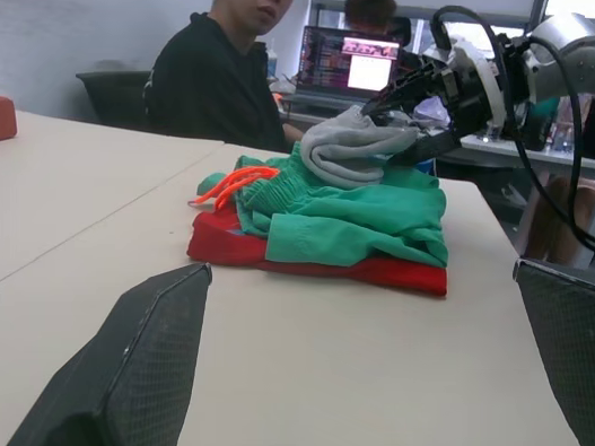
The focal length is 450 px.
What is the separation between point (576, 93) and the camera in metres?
0.36

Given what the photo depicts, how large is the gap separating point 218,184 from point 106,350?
1.253 feet

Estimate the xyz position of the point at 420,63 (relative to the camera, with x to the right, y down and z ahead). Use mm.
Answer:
(117, -151, 424)

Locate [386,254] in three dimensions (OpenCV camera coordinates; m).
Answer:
(0.072, 0.025, 0.358)

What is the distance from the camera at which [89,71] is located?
0.91 meters

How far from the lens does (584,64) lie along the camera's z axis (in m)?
0.35

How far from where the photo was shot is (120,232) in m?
0.38

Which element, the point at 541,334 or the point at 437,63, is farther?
the point at 437,63

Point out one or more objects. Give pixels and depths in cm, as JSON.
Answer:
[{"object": "seated person", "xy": [224, 71], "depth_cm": 93.3}, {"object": "laptop", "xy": [348, 60], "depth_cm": 148.5}]

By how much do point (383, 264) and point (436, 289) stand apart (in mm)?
45

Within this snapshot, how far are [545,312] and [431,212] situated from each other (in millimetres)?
288

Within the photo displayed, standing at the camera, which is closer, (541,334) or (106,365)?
(106,365)

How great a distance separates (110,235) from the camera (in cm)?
37.7

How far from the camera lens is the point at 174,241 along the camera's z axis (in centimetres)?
37.9

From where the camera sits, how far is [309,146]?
0.41 meters

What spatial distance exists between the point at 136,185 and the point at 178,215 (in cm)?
9.6

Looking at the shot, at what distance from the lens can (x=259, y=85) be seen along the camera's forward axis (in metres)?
1.04

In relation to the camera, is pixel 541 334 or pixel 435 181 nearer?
pixel 541 334
